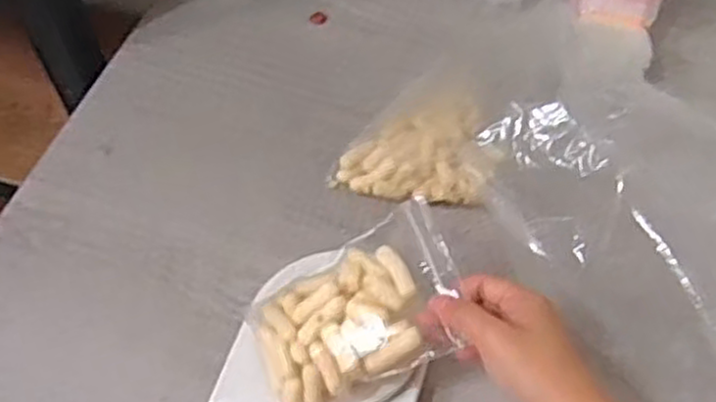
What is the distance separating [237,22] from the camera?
0.72 metres

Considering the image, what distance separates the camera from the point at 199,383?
0.52 meters

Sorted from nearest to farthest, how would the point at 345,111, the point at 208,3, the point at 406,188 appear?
the point at 406,188 < the point at 345,111 < the point at 208,3

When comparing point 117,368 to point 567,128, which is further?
point 117,368

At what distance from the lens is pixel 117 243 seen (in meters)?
0.57

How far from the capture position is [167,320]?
54.1cm

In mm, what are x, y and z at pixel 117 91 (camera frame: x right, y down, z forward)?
(-213, -97, 673)

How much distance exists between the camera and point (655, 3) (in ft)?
2.14

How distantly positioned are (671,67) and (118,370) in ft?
1.85

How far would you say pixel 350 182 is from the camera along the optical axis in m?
0.60

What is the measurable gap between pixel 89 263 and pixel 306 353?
8.08 inches

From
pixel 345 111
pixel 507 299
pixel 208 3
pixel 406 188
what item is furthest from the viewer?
pixel 208 3

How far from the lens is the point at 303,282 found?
1.580ft

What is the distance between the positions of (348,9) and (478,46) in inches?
5.39

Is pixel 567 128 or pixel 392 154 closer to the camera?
pixel 567 128

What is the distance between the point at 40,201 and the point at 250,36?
0.780 ft

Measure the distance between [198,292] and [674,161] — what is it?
0.36m

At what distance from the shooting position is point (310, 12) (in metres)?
0.72

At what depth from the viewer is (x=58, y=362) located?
526mm

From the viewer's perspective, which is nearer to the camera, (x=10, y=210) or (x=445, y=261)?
(x=445, y=261)

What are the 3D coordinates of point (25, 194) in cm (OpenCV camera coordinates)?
(-26.5, -0.6, 61.2)

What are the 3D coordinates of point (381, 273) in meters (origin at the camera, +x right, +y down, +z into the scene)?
(0.015, 0.044, 0.456)

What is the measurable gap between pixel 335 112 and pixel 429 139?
0.10 m
